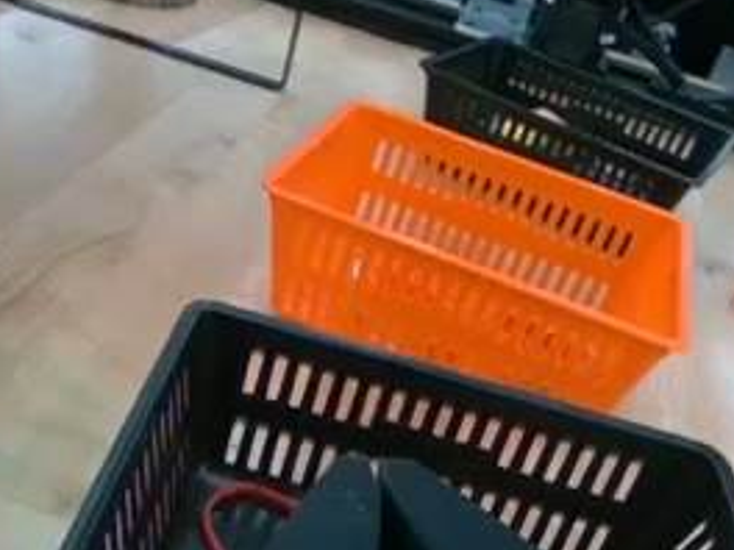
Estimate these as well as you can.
How much further away from here is the spot at (507, 70) than the spot at (190, 181)?
14.2 cm

Determine whether the spot at (259, 165) or the spot at (621, 445) is closer to the camera.
the spot at (621, 445)

dist the spot at (190, 181) to the spot at (507, 70)?
23.6 cm

What's the camera's distance to the spot at (601, 451)?
25.6 cm

From where this photo was taken, how far away is the spot at (226, 401)?
25.6 cm

Checking: how far is the spot at (229, 318) from my camera right now?
24.8 cm

How far from the spot at (226, 401) is the spot at (259, 165)?
23.0 cm

